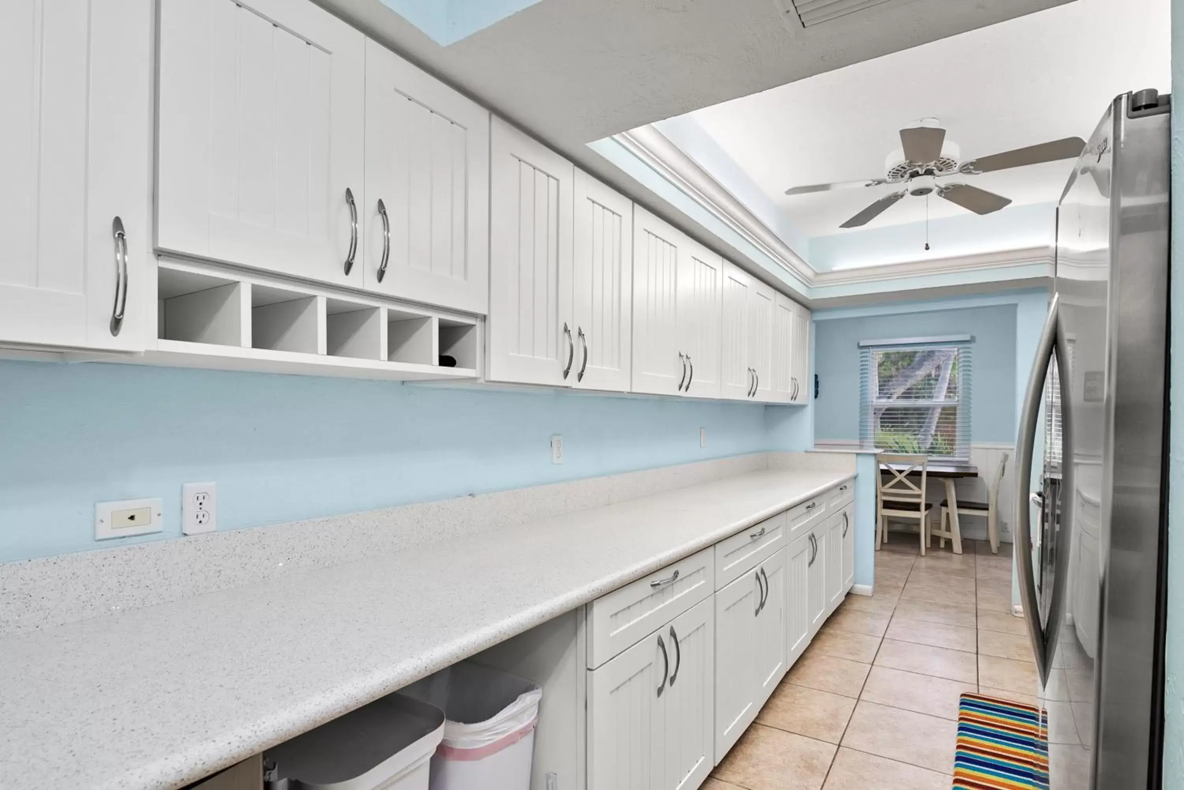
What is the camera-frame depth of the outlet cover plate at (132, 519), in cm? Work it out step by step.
Edges: (95, 521), (161, 515)
Physical size parallel to the image plane ≈ 13.6 cm
Size in the image = √((161 - 95)² + (521 - 515)²) = 66 px
Focal length ≈ 620 px
Distance from the camera = focal length · physical size / size in the image = 620 · 13.6 / 66 = 127.8 cm
